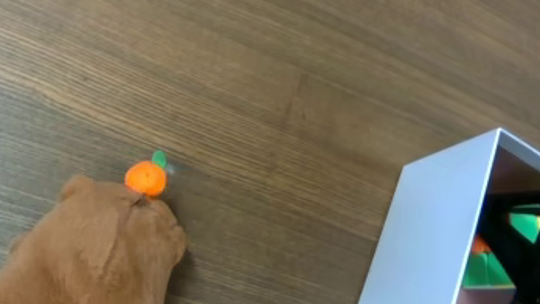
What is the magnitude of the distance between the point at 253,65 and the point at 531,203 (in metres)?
0.20

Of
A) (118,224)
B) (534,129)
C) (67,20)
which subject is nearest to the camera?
(118,224)

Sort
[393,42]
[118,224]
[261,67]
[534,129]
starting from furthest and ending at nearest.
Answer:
1. [534,129]
2. [393,42]
3. [261,67]
4. [118,224]

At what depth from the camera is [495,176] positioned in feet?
1.13

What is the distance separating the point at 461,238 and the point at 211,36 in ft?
0.70

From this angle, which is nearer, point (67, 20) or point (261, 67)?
point (67, 20)

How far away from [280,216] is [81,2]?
0.641 feet

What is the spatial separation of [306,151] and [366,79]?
0.276ft

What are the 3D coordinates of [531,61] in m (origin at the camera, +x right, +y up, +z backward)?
(0.236, 0.081, -0.490)

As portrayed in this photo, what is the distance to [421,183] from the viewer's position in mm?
360

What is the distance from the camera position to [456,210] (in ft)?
1.00

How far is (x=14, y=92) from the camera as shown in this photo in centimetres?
30.0

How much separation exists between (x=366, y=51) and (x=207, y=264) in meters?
0.21

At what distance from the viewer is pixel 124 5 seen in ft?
1.14

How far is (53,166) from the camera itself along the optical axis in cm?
29.6

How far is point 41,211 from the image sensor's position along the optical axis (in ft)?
0.94

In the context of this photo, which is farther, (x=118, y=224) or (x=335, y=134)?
(x=335, y=134)

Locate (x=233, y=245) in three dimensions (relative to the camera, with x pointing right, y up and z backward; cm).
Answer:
(-2.4, -6.2, -32.7)

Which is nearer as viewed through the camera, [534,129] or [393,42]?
[393,42]

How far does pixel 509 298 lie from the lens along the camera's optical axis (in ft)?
1.31

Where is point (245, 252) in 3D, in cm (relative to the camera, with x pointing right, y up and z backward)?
(-1.6, -6.6, -32.9)

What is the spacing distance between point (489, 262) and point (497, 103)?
0.534 ft

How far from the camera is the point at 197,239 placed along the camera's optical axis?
1.044ft
